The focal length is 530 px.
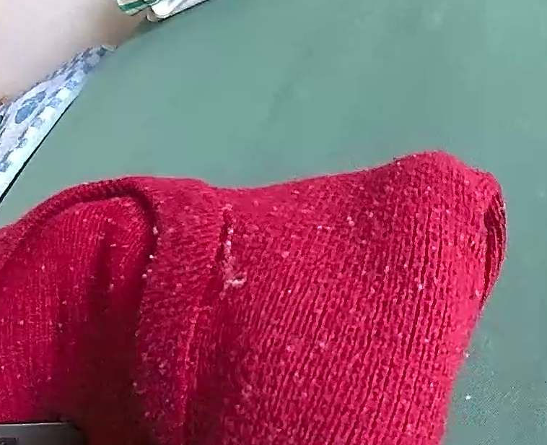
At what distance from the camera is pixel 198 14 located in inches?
23.64

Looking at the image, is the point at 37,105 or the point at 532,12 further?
the point at 37,105

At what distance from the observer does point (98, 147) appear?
484 millimetres

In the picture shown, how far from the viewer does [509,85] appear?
0.276 m

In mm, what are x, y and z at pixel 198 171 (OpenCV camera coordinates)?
(-51, -35, 368)

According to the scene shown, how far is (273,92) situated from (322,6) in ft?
0.408

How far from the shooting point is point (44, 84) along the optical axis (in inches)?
32.36

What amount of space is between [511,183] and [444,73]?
0.359ft

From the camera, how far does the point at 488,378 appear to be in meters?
0.174

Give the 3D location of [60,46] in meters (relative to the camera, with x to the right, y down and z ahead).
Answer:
(-0.367, -0.320, 0.878)

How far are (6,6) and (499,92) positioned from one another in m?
0.864

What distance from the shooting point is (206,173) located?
0.361 metres

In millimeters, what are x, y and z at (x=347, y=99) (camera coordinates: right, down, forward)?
(47, -79, 340)

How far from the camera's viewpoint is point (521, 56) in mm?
288

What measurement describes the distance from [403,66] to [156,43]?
0.360 metres

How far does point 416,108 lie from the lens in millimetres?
301

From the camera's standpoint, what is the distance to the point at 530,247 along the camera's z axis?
0.202m

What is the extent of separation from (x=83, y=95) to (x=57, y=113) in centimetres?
15.2

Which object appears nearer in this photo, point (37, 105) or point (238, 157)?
point (238, 157)

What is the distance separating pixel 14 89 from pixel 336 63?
0.823m
